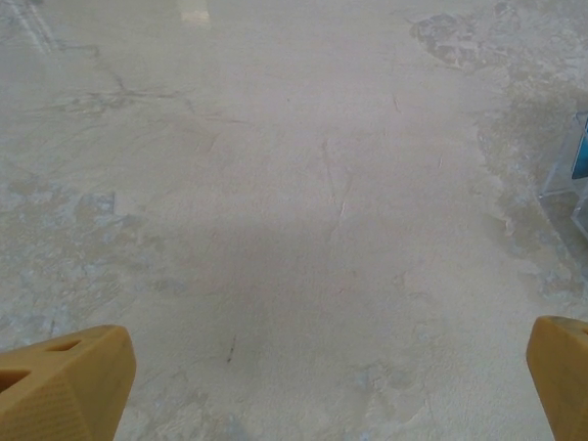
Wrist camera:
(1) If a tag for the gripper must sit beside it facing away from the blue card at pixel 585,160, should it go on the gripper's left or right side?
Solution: left
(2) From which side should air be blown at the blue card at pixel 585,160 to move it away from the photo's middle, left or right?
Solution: left
